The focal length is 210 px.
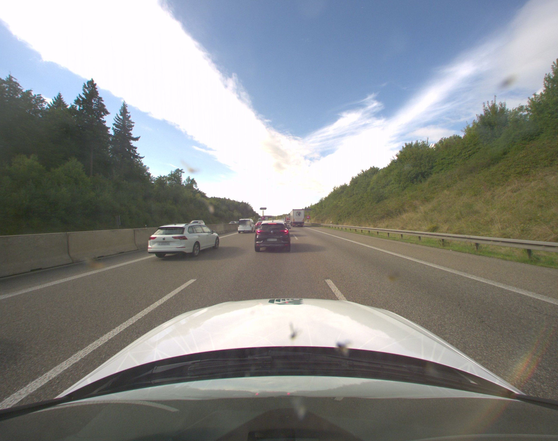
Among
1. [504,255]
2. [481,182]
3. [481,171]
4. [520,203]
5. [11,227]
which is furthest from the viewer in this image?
[11,227]

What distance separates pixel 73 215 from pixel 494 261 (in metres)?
42.2

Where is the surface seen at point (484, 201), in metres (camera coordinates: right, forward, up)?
(15.12, 15.64, 1.28)

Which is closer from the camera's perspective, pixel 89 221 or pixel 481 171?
pixel 481 171

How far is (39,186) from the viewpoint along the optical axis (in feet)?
88.0

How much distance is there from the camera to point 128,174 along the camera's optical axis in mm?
75181

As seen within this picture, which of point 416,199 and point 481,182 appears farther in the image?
point 416,199

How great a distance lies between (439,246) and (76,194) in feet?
140

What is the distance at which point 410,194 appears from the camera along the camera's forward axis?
25.8 m

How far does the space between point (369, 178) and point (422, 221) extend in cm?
3900

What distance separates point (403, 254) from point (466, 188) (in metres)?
17.6

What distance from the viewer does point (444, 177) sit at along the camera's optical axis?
26.0 m

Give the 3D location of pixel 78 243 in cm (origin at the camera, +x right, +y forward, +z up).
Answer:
(-819, 836, -96)

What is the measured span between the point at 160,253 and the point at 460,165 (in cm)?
2878

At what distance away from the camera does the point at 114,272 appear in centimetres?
634

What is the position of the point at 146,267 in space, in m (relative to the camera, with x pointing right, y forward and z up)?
(-4.75, 7.28, -1.65)

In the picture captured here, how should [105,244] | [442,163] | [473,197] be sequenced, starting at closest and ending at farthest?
[105,244]
[473,197]
[442,163]

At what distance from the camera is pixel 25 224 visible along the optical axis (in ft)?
77.9

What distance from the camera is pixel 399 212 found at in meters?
24.8

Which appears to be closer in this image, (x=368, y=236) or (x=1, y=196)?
(x=368, y=236)

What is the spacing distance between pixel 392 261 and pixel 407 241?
8.17m

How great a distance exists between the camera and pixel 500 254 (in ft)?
28.3

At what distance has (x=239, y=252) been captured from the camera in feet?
33.4
